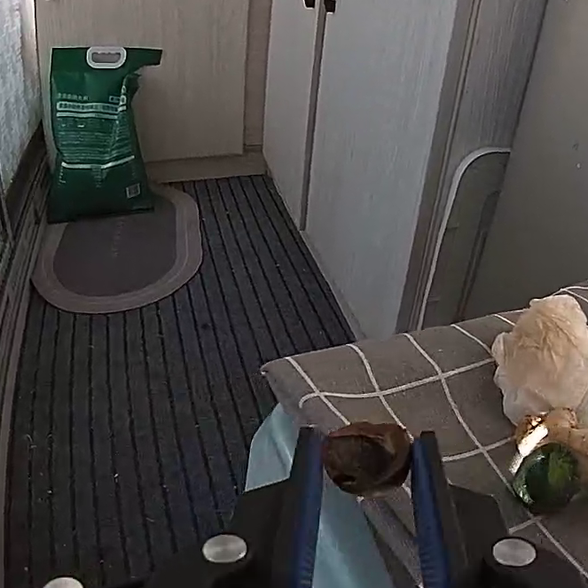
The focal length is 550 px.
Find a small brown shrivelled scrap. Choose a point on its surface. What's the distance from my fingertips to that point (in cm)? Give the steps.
Where the fingertips would meet: at (364, 450), depth ≈ 13.1 cm
Small brown shrivelled scrap: at (367, 473), depth ≈ 11.7 cm
Forward = object depth - fingertip depth = 11.7 - 13.1 = -1.4 cm
Right of the fingertips ≈ 0.1 cm
Down from the fingertips ≈ 0.2 cm
Total distance = sqrt(forward^2 + right^2 + down^2) = sqrt((-1.4)^2 + 0.1^2 + 0.2^2) = 1.4 cm
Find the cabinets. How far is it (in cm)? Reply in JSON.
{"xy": [283, 41], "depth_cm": 109.3}
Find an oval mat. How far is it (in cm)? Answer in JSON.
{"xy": [119, 258], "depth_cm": 107.5}
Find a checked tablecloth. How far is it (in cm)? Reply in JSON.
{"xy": [434, 378], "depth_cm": 25.1}
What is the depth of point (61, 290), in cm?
96.0
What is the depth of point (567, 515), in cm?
21.1
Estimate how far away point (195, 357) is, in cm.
87.7
